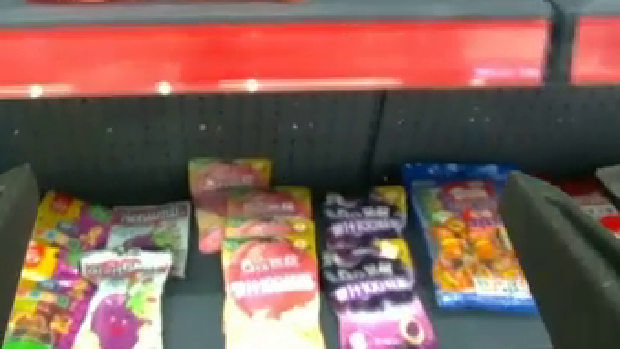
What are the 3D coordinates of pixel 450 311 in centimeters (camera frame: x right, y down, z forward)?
(15.9, 15.9, 71.2)

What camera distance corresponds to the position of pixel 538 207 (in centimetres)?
12.4

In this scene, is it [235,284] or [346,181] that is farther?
[346,181]

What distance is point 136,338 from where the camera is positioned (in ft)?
2.037

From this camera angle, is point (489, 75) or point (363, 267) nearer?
point (489, 75)

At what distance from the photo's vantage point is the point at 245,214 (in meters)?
0.767

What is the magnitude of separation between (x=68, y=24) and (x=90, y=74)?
1.23 inches

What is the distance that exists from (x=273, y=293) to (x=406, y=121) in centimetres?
29.3

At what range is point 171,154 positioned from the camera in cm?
79.2

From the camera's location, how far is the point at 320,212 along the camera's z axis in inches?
31.80

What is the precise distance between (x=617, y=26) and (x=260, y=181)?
0.503 meters

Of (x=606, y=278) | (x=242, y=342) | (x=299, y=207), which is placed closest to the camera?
(x=606, y=278)

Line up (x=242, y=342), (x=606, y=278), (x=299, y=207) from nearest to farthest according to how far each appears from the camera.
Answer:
1. (x=606, y=278)
2. (x=242, y=342)
3. (x=299, y=207)

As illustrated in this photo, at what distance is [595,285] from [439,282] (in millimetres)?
626

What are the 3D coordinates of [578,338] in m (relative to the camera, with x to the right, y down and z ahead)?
(0.045, 0.028, 0.108)

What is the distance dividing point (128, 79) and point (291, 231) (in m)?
0.413

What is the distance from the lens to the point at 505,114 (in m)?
0.838

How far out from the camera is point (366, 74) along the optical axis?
15.03 inches

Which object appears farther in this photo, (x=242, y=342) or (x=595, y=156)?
(x=595, y=156)

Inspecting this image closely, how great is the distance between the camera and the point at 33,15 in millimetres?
354

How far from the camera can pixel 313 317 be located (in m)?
0.674

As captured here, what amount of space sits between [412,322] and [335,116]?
27.6cm

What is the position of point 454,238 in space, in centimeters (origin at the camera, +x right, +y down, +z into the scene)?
(17.3, 8.0, 76.2)
